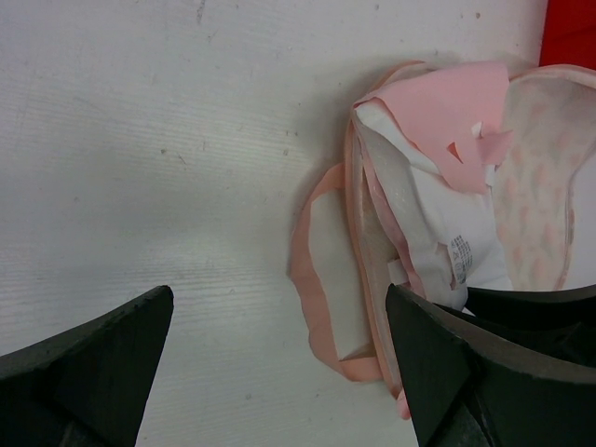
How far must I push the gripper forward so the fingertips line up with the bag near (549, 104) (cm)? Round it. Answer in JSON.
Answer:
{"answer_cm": 30}
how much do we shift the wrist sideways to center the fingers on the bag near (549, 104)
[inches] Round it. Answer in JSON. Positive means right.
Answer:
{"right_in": 12}
